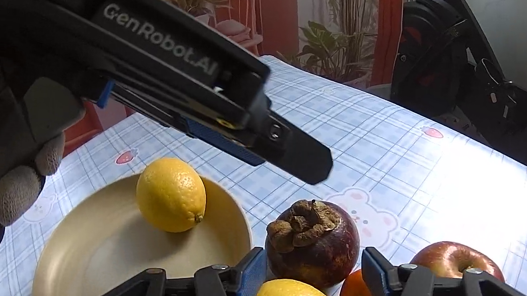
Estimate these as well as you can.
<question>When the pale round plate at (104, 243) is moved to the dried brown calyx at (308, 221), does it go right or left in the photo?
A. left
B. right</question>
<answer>B.</answer>
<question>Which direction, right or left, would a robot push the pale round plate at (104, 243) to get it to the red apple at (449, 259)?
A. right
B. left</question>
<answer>A.</answer>
